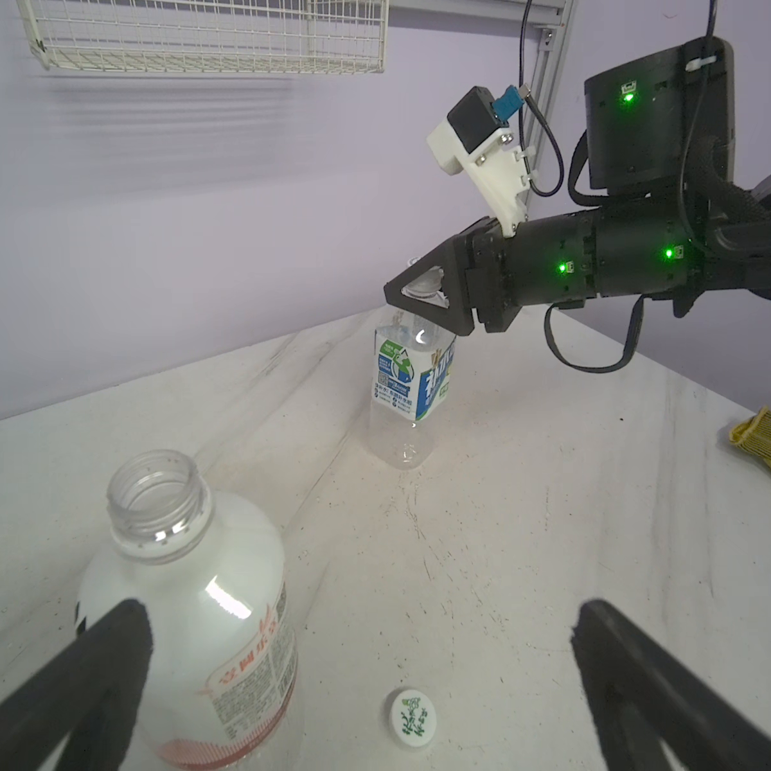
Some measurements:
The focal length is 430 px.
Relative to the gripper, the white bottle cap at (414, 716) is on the right.
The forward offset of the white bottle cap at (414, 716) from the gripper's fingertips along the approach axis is 9.3 cm.
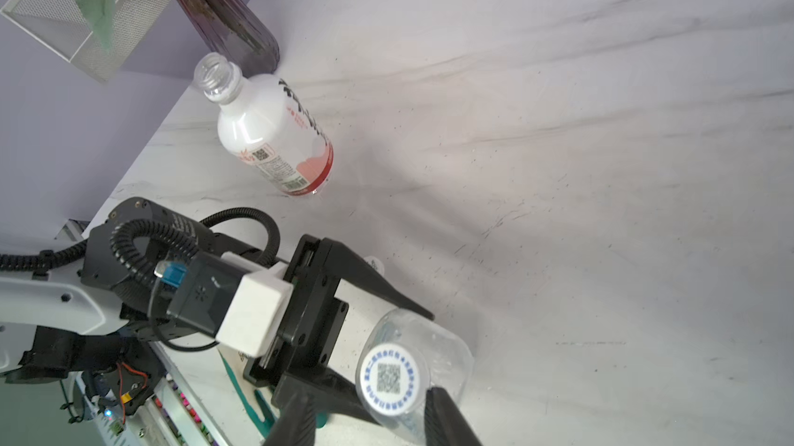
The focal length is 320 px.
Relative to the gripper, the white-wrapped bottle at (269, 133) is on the left.
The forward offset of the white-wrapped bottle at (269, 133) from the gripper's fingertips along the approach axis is 19.3 cm.
